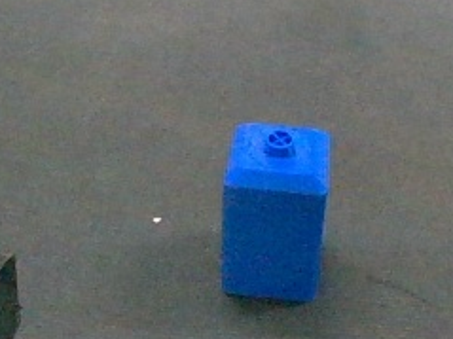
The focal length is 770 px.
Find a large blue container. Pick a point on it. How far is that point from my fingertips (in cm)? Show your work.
Where the fingertips would meet: pixel (336, 245), depth: about 10.0 cm
Large blue container: pixel (277, 178), depth: about 32.7 cm
Ahead = object depth - fingertip depth = 32.7 - 10.0 = 22.7 cm
Right of the fingertips: about -0.6 cm
Down from the fingertips: about 2.3 cm
Total distance = sqrt(ahead^2 + right^2 + down^2) = sqrt(22.7^2 + (-0.6)^2 + 2.3^2) = 22.8 cm
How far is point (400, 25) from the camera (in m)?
0.61
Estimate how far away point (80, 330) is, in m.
0.34
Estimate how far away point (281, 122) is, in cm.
48.5
